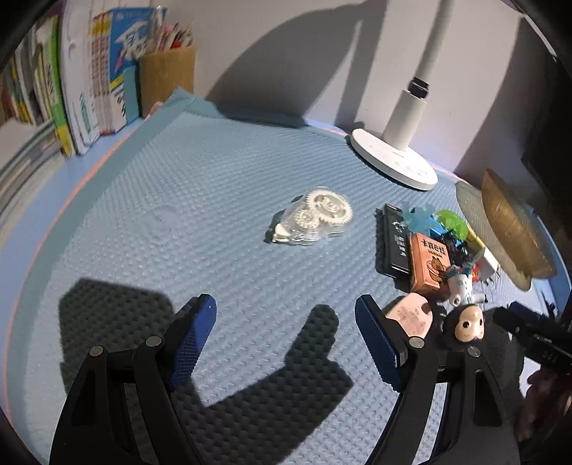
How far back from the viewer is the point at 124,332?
93 millimetres

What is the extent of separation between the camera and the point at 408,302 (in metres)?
0.13

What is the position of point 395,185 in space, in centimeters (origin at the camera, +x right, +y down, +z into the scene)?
(14.5, -6.9, 25.2)

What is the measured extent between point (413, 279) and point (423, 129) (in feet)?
1.19

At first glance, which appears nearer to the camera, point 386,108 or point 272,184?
point 272,184

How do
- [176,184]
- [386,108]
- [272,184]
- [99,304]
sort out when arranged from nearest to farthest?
[99,304], [176,184], [272,184], [386,108]

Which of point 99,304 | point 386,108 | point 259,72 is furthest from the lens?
point 386,108

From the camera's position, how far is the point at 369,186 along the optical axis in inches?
9.16

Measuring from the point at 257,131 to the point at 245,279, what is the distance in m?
0.21

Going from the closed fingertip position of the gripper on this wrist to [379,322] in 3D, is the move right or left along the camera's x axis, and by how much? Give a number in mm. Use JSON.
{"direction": "right", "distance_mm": 43}

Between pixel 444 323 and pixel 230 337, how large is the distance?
14.7cm

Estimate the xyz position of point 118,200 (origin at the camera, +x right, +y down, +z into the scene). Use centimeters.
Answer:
(-14.3, -3.3, 15.0)

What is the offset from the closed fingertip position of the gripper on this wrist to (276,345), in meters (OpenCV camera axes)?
(-0.004, 0.024, -0.019)

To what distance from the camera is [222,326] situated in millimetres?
112

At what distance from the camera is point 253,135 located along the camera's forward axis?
0.822 feet

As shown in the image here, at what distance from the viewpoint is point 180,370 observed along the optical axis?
0.06 metres

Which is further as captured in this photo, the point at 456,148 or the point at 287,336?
the point at 456,148

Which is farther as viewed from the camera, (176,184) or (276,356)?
(176,184)

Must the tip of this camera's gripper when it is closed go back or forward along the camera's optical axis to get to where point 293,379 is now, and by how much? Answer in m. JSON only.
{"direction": "back", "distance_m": 0.030}

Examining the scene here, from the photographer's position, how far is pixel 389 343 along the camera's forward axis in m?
0.07

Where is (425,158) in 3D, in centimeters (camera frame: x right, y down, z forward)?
(31.3, -17.6, 38.5)

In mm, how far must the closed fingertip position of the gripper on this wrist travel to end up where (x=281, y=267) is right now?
21

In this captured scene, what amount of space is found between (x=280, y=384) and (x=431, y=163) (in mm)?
500

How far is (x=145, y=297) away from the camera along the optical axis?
0.11 metres

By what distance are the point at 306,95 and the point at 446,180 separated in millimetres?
298

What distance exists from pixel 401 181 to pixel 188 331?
282 mm

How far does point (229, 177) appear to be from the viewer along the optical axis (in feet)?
0.63
